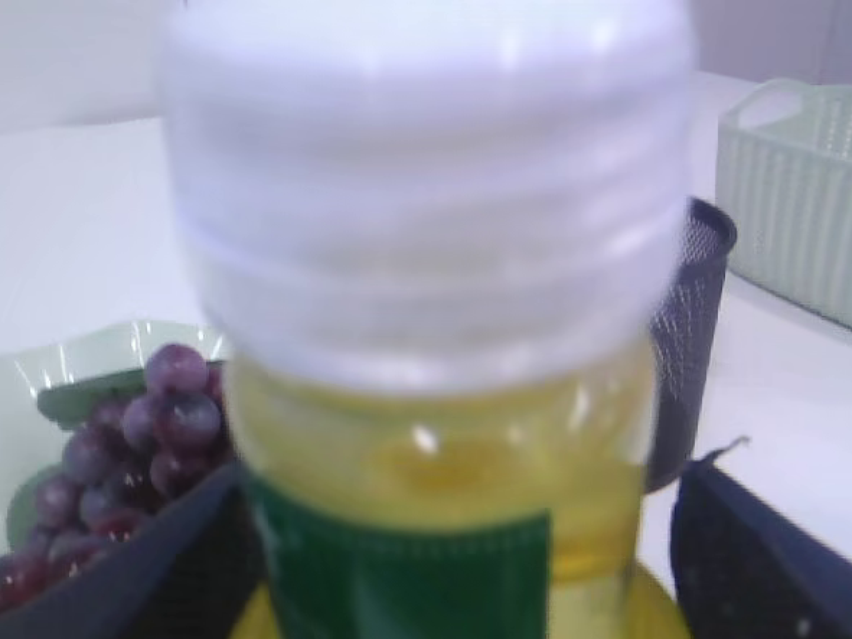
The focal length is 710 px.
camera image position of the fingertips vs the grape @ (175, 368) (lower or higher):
Lower.
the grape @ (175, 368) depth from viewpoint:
8.7 inches.
